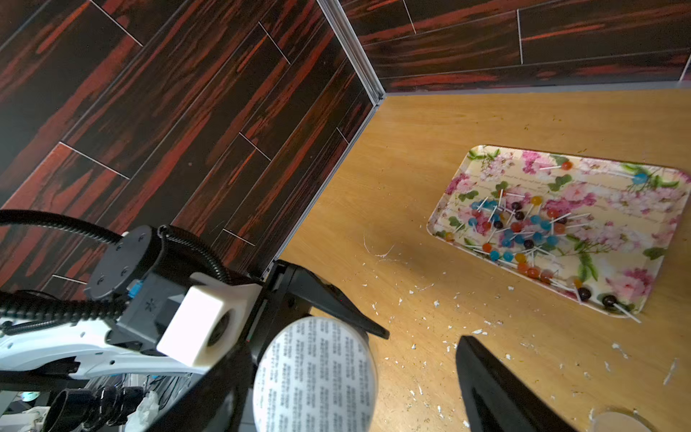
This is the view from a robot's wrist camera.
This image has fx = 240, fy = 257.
Going 0.43 m along the direction the fingers point: short of the flowered tray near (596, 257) still? Write 1 for yes and 0 for no.
=> 0
Quick one: lateral offset from the jaws to the flowered tray? I need it in meters.
=> 0.339 m to the right
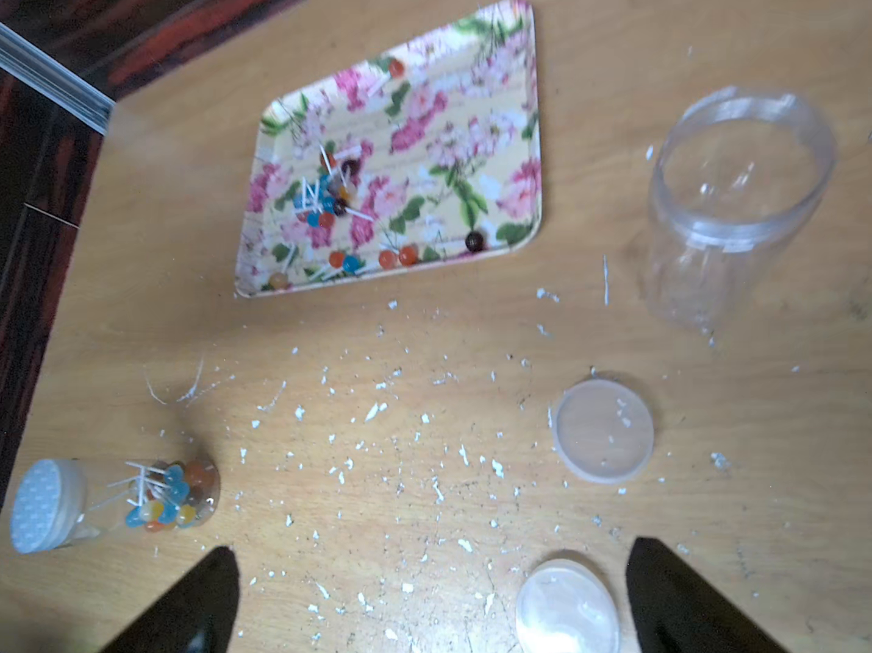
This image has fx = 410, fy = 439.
Going 0.2 m along the direction the fingers point: short of the lid near (567, 616) still? Write 1 for yes and 0 for no.
=> 0
Quick one: lateral offset from the jaws to the lid near (567, 616)? I need it in meters.
=> 0.078 m to the right
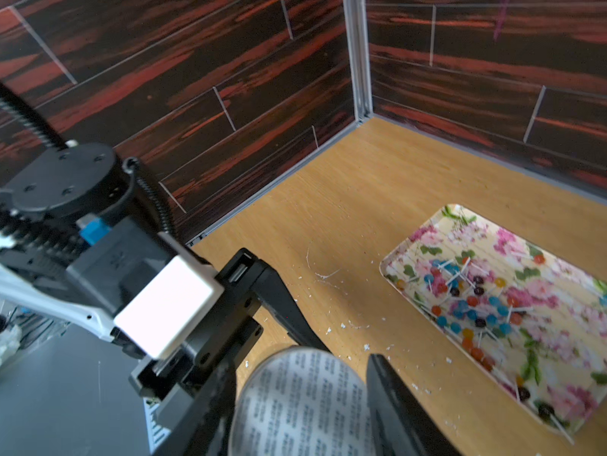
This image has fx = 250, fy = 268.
Going 0.4 m along the direction the fingers point: short of the flowered tray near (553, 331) still? Write 1 for yes and 0 for no.
=> 0
Quick one: lateral offset from the jaws to the flowered tray? I need it in meters.
=> 0.356 m to the right
